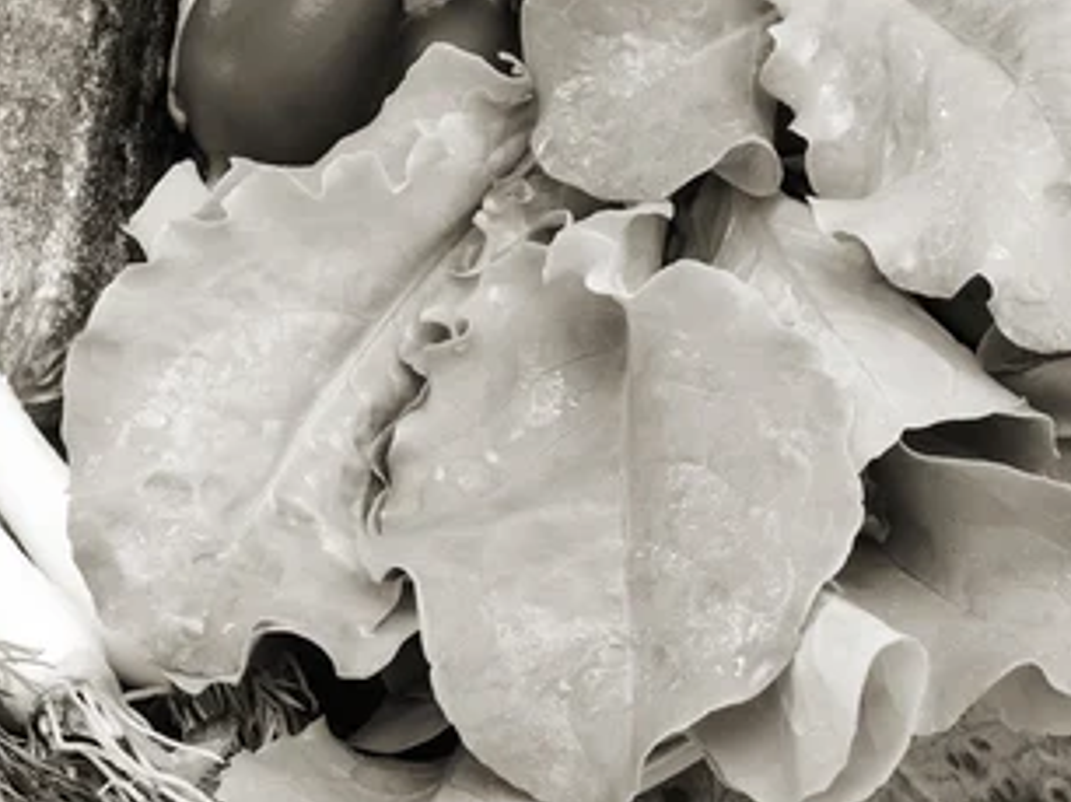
sensor-to-surface at (x=880, y=299) distance:
457 mm
the dark round vegetable near (x=292, y=40) depth:
504 mm
range to the crinkled leaf near (x=274, y=379):
464 mm
the surface at (x=761, y=642) depth (from camera):
436 mm
the surface at (x=236, y=408) z distance from camera:
461 mm
point-to-point distance the surface at (x=880, y=299)–the crinkled leaf near (x=274, y=379):
75 mm
distance camera to the surface at (x=673, y=33):
478 mm
